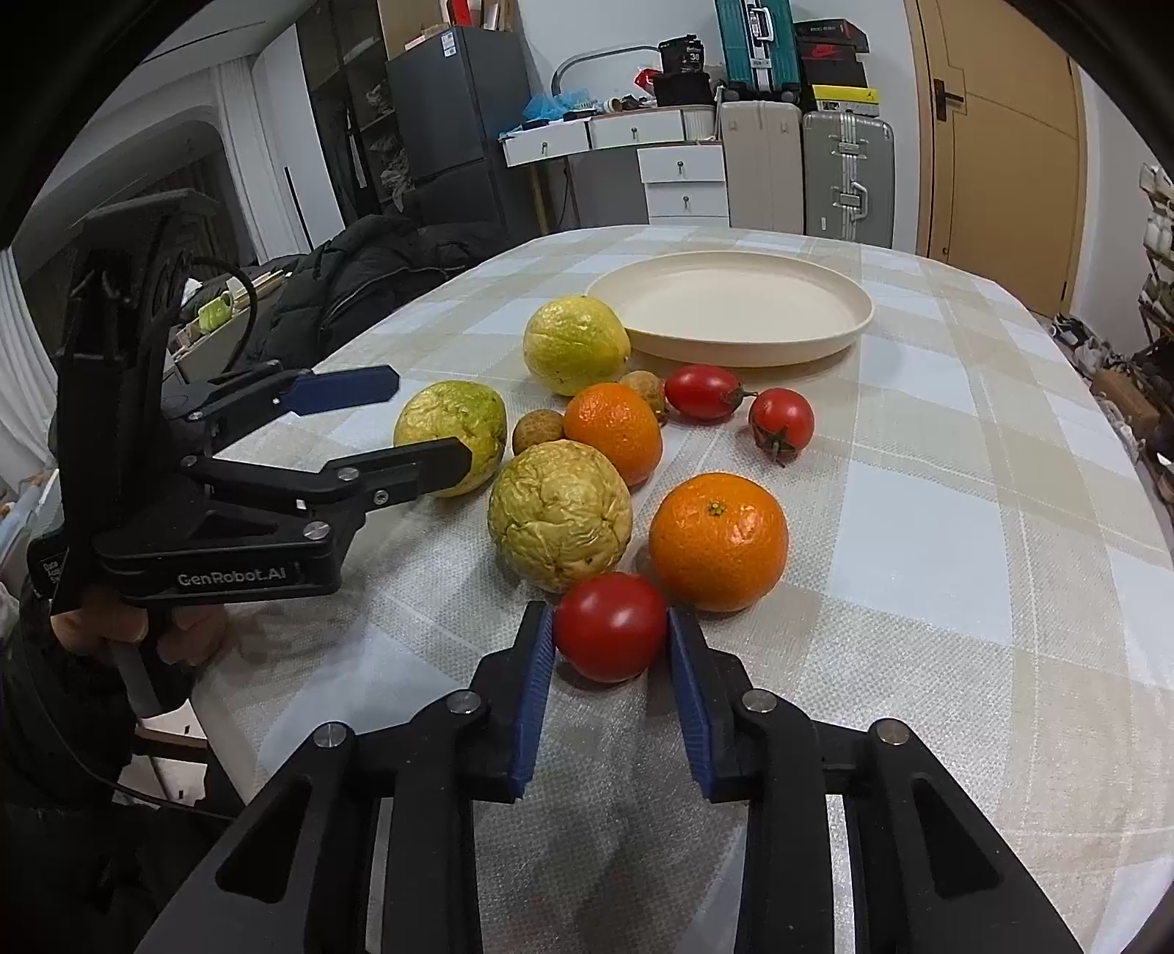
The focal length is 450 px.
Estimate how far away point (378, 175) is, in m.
1.965
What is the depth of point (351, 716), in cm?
12.6
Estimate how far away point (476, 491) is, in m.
0.199
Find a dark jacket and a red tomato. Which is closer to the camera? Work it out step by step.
Dark jacket: at (353, 272), depth: about 67.0 cm
Red tomato: at (610, 628), depth: about 11.1 cm
Depths: 11.1 < 67.0
Closer to the camera: red tomato
